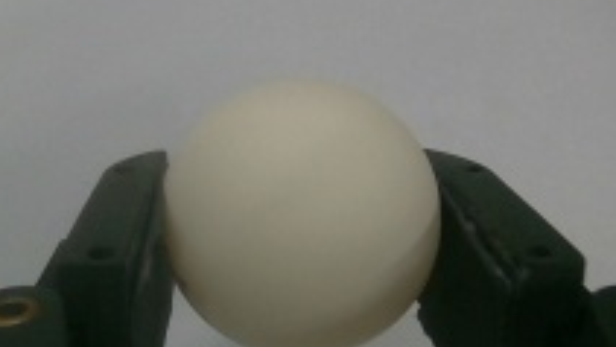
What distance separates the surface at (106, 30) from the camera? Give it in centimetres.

20.1 cm

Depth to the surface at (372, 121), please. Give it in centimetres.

7.9 cm

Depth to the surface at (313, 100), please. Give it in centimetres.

7.7 cm

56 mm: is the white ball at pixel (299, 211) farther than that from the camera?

yes

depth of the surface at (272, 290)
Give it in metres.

0.073 m

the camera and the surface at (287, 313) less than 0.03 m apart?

no

